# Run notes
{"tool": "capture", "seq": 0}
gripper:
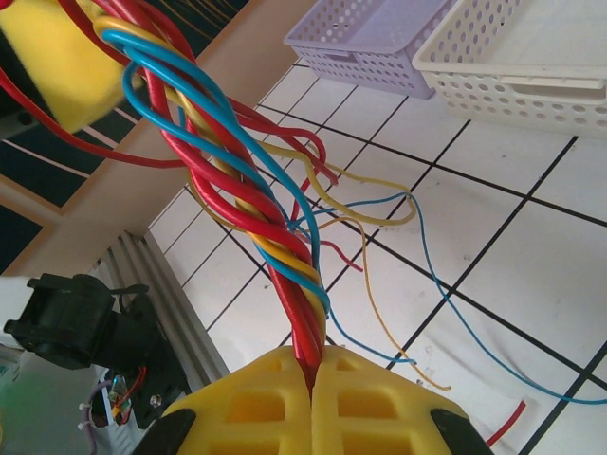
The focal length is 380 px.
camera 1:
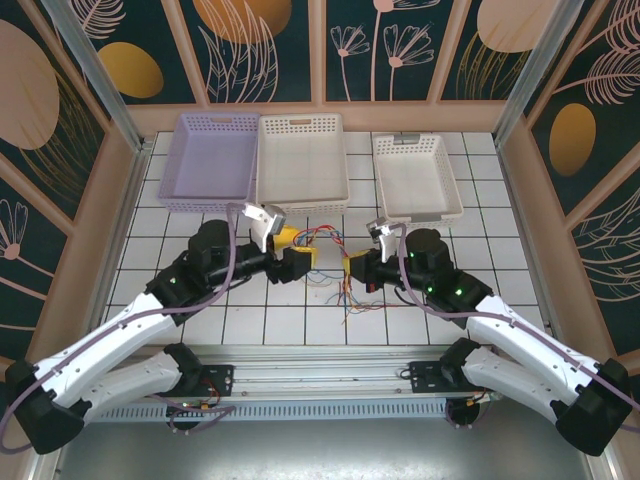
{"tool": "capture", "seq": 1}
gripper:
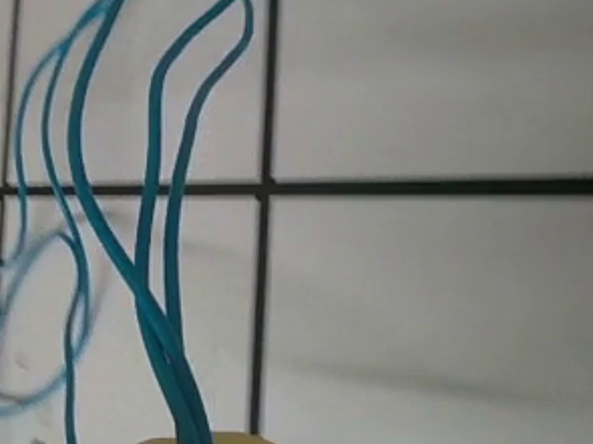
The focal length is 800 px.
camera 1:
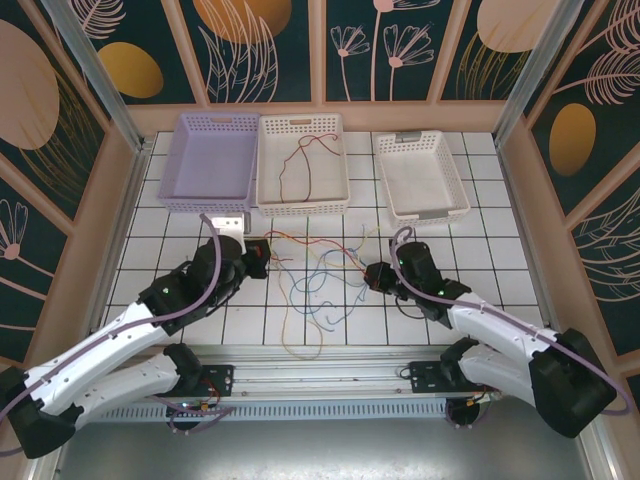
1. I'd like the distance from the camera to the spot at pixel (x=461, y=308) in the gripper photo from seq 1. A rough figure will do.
about 16 cm
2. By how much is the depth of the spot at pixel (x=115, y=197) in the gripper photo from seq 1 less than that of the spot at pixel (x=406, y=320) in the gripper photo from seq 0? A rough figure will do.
10 cm
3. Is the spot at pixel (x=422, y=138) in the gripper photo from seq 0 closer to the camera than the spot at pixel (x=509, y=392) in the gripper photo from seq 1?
no
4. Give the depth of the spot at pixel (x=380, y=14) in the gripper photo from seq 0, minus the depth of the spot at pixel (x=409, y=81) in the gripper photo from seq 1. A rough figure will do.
43 cm
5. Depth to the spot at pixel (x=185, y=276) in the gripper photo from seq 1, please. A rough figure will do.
about 19 cm
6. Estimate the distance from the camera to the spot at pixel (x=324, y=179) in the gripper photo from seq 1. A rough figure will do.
about 17 cm
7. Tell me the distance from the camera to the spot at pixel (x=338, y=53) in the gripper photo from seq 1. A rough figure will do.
about 17 cm
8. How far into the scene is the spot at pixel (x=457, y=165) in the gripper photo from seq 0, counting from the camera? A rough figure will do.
about 36 cm
